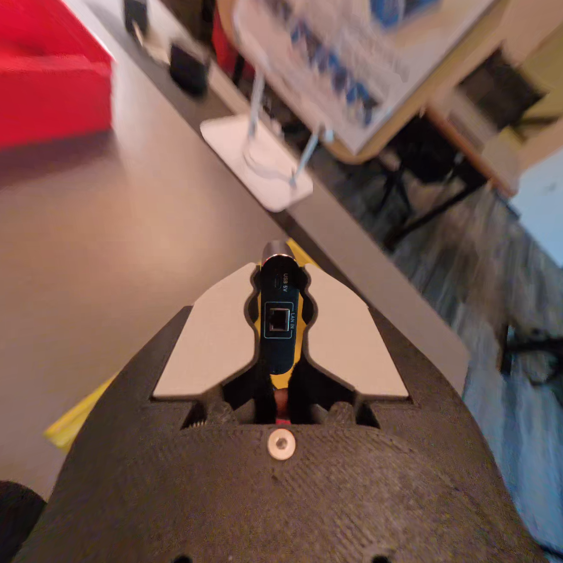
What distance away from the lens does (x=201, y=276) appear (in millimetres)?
349

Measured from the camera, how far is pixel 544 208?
324.6 centimetres

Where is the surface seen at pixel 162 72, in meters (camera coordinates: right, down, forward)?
(-0.246, -0.429, 0.486)

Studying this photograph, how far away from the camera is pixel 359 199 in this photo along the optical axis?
191.9 centimetres

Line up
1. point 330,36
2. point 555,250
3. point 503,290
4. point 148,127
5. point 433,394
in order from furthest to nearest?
1. point 555,250
2. point 503,290
3. point 148,127
4. point 330,36
5. point 433,394

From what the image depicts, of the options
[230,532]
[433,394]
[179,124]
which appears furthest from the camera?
[179,124]

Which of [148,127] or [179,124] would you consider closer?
[148,127]

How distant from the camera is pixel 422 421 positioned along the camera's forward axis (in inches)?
2.28

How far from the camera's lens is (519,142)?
11.272 ft

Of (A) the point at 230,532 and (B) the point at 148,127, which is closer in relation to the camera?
(A) the point at 230,532

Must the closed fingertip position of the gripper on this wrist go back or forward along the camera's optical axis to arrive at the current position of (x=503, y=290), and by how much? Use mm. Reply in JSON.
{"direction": "forward", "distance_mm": 2217}

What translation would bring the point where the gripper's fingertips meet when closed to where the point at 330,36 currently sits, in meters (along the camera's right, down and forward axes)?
(0.064, -0.313, 0.165)

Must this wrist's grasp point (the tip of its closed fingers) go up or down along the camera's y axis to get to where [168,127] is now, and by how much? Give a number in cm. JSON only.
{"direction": "up", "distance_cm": 27.4}

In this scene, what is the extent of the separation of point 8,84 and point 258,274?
1.204ft

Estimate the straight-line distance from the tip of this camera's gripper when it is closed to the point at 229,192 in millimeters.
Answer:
345

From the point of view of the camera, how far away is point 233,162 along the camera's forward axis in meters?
0.465

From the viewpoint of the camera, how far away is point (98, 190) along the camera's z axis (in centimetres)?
33.4

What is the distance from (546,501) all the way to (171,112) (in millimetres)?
2700

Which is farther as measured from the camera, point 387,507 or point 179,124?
point 179,124

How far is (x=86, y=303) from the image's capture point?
0.276 meters

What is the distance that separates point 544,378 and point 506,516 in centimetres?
304.5

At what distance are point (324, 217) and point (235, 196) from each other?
0.202 metres

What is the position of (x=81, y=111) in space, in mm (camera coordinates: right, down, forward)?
(-275, -233, 324)

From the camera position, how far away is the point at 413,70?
288mm

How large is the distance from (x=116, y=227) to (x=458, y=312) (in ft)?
7.475

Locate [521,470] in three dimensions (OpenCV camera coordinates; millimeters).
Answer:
(1495, 1181, 1474)

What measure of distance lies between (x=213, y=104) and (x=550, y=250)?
16.342 feet
